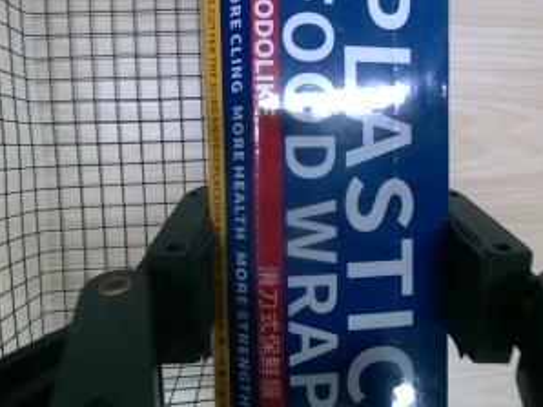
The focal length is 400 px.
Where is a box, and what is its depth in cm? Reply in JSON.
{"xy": [325, 39], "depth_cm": 7.7}
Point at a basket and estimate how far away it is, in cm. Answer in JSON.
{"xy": [64, 73], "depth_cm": 23.7}
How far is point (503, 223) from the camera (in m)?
0.265
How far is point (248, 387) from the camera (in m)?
0.079
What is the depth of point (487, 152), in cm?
25.9
